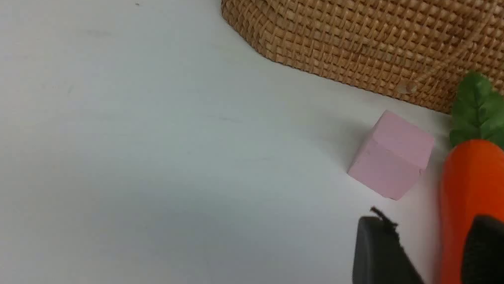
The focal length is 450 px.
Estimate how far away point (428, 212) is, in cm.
28.2
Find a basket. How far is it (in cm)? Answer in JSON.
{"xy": [388, 20], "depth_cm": 30.4}
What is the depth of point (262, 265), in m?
0.219
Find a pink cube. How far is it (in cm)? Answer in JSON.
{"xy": [393, 154], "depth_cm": 25.9}
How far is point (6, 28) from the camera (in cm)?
26.9
